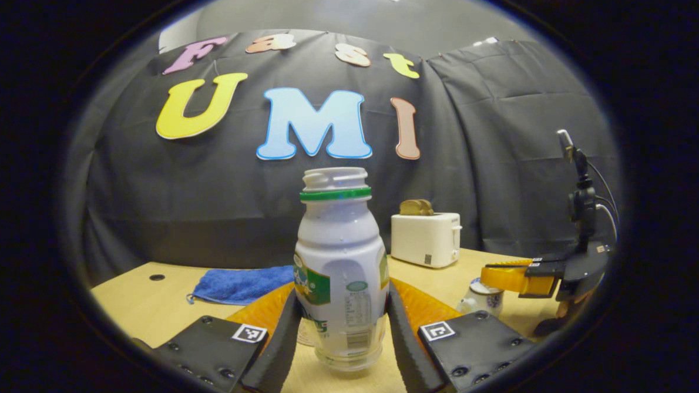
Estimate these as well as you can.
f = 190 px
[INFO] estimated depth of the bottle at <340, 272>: 0.085 m
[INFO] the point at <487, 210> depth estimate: 0.763 m
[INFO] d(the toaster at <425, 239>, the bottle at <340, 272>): 0.509 m
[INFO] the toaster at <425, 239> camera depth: 0.526 m
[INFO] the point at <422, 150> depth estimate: 0.806 m
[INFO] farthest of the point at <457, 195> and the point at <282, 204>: the point at <457, 195>
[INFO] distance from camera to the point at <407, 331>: 0.065 m
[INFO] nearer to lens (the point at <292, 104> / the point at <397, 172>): the point at <292, 104>
